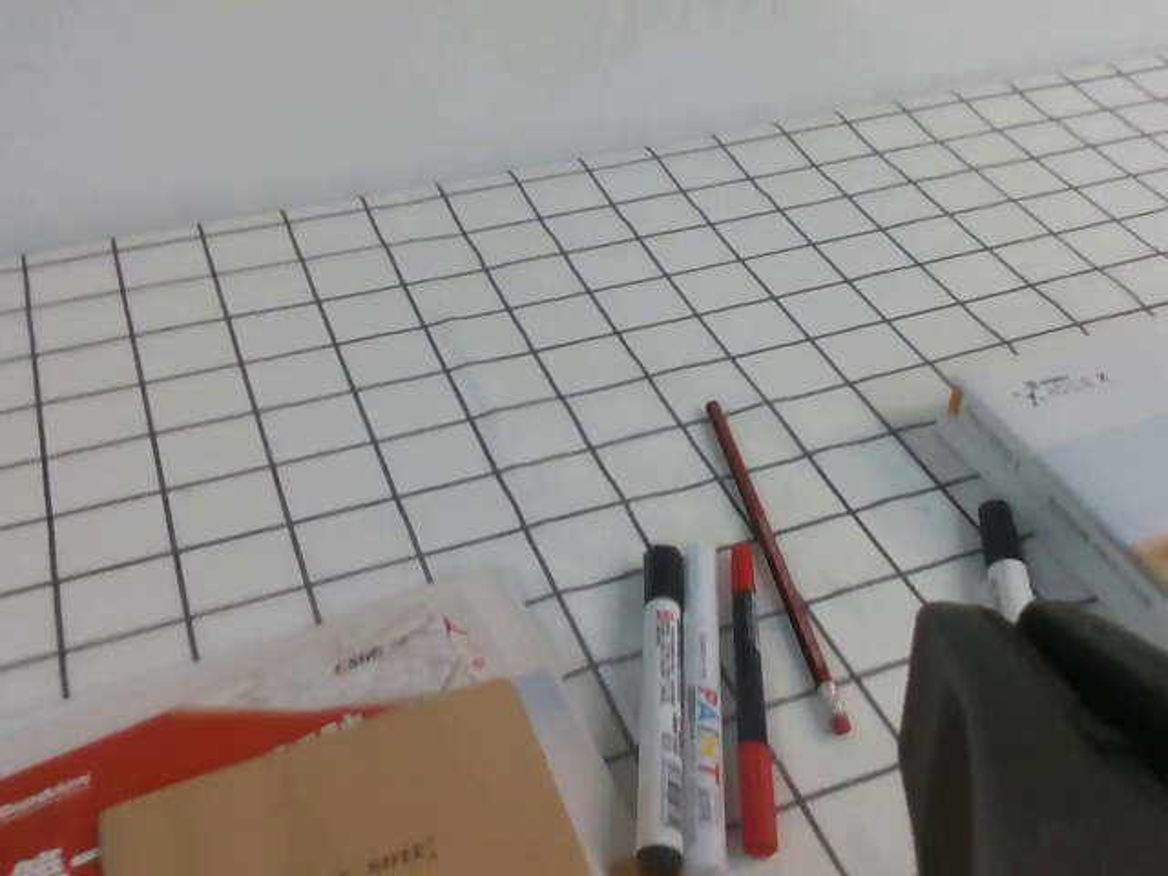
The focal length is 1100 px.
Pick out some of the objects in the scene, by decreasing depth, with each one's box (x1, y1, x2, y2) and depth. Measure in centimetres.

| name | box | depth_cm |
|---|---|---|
| white box | [938, 321, 1168, 648] | 48.7 |
| white marker | [978, 500, 1035, 622] | 45.5 |
| red and black pen | [730, 544, 777, 858] | 38.9 |
| white marker | [637, 546, 684, 876] | 38.0 |
| white marker | [683, 544, 726, 876] | 37.2 |
| brown cardboard notebook | [100, 681, 591, 876] | 35.9 |

